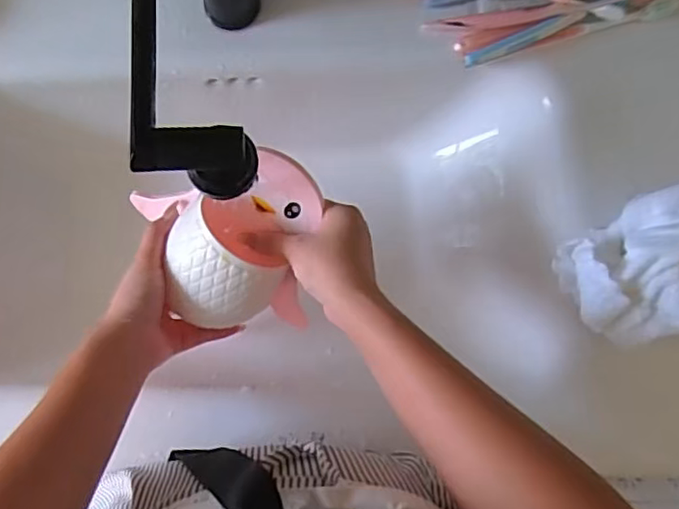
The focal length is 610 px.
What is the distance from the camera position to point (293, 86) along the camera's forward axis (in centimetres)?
59.0

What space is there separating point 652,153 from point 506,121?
12.1cm

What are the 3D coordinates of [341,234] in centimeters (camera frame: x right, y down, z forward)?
(-0.1, -1.5, 45.9)

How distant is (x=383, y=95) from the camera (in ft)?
1.994

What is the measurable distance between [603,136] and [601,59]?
68 millimetres

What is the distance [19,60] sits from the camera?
53.1 cm

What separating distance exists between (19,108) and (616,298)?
0.531m

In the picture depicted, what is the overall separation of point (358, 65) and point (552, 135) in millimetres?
186

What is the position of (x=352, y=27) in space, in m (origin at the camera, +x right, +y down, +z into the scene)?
(0.010, -0.210, 0.564)

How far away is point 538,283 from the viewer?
569 millimetres

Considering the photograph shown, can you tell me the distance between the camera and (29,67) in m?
0.536

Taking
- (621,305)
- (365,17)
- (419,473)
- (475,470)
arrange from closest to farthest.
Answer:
(475,470) → (419,473) → (621,305) → (365,17)

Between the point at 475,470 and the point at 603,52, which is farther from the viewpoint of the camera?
the point at 603,52

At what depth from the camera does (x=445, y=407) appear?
390 millimetres

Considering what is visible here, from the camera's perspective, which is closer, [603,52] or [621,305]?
[621,305]

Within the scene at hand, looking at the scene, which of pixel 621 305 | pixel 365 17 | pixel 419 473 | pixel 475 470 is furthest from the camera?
pixel 365 17

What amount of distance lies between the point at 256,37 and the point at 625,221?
0.348 metres

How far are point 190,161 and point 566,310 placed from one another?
0.339 m

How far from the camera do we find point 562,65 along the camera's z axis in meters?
0.577

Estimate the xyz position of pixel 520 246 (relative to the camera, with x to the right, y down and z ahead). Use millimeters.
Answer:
(159, -8, 587)

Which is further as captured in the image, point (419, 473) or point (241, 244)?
point (241, 244)

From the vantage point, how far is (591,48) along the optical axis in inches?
22.80

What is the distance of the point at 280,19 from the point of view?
1.811 feet
